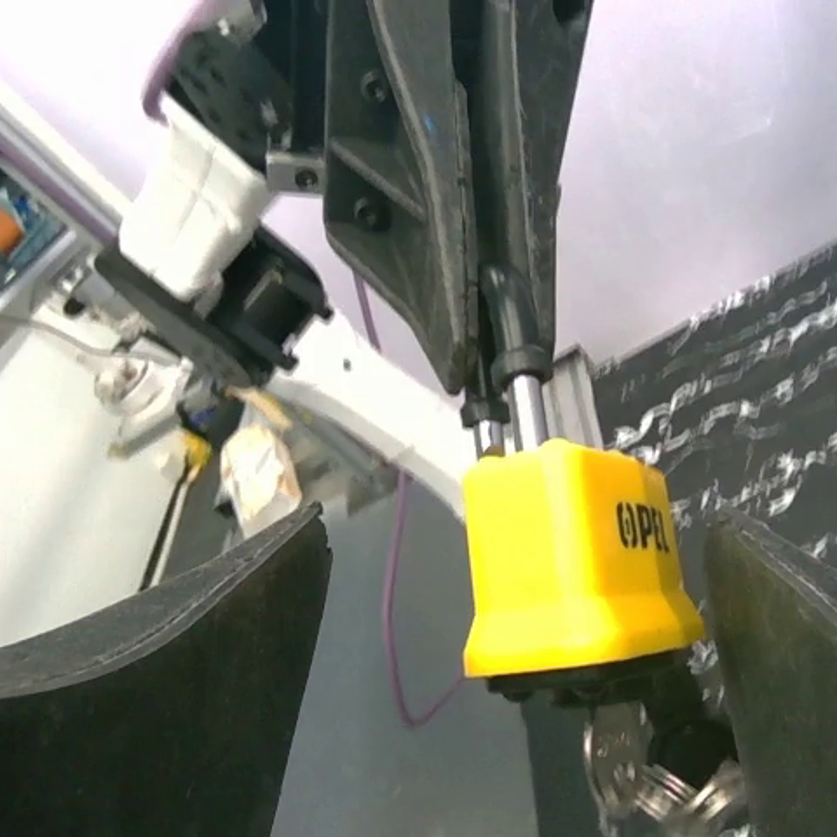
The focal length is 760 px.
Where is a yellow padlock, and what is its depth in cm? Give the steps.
Location: (581, 600)
Opposite edges: (560, 441), (586, 666)
Span in the image = √((586 - 560)² + (666 - 441)²) = 226 px
Actual span ≈ 3.4 cm
Distance from the camera = focal length · actual span / span in the image = 760 · 3.4 / 226 = 11.4 cm
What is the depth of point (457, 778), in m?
0.619
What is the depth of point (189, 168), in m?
0.367
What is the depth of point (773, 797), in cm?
10.8
